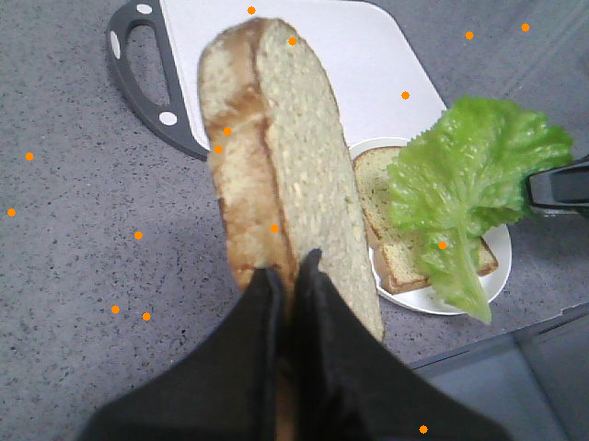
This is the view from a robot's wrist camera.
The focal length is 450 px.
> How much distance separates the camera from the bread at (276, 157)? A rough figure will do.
0.12 meters
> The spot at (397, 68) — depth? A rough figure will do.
0.55 meters
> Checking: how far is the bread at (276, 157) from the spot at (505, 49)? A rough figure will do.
0.66 meters
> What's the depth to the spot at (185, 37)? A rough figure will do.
0.47 meters
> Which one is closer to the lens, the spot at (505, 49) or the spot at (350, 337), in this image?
the spot at (350, 337)
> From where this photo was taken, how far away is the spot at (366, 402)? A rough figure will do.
0.06 meters
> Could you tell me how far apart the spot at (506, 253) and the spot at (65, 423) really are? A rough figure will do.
0.37 meters
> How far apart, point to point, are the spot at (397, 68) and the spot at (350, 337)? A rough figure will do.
0.51 meters
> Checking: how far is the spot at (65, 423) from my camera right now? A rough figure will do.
0.27 meters
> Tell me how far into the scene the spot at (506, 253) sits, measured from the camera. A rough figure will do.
0.42 meters
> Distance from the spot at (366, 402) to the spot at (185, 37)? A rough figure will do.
0.47 meters
